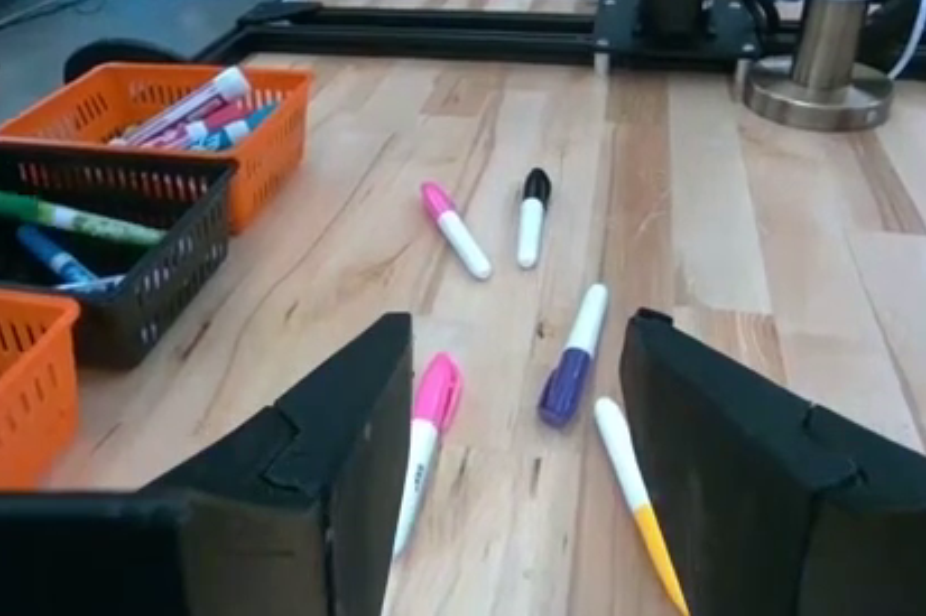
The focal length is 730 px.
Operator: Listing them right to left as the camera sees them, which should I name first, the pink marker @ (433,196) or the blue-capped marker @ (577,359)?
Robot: the blue-capped marker
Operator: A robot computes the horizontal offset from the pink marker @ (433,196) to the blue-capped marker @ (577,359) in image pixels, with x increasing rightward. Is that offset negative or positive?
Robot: positive
